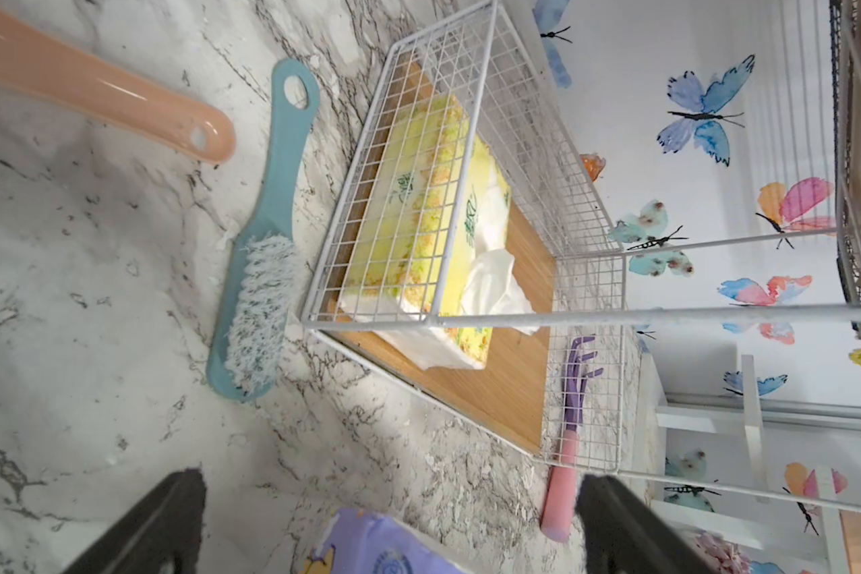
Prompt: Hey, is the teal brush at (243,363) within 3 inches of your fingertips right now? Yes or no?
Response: No

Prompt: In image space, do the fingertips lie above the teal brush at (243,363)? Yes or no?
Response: No

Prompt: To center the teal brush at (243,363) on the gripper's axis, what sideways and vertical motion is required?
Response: Left 2.4 inches / down 1.7 inches

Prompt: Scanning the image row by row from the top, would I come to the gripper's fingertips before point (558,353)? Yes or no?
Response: No

